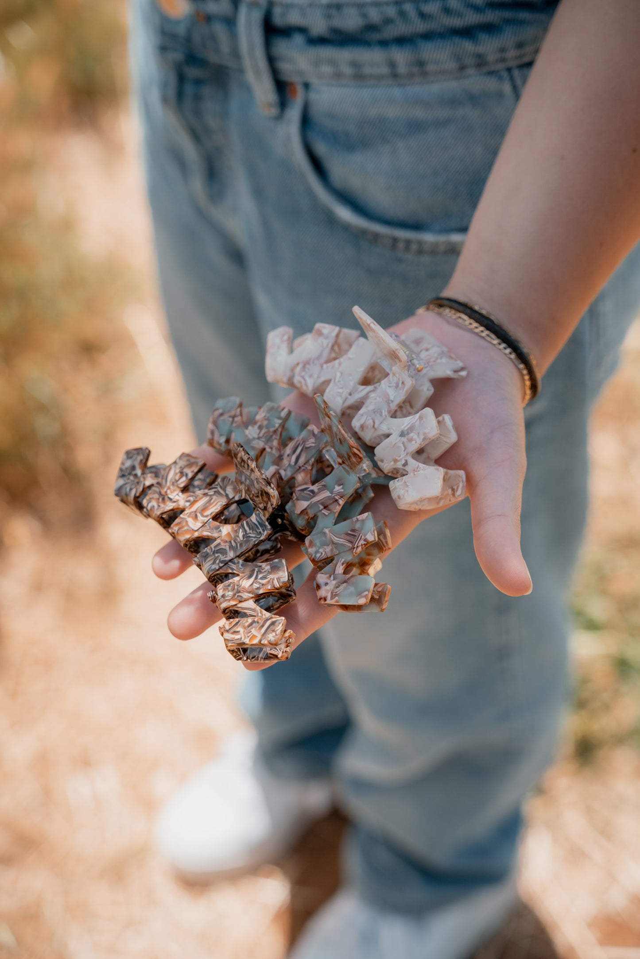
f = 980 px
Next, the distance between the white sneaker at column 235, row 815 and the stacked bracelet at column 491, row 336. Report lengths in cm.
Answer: 56.1
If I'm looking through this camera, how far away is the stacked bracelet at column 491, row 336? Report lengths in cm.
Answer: 46.3
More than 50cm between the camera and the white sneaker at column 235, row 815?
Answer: yes
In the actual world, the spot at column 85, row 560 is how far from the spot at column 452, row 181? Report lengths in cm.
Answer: 75.9
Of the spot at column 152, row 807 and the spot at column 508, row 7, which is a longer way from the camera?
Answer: spot at column 152, row 807
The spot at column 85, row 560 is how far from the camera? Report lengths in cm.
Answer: 112.8
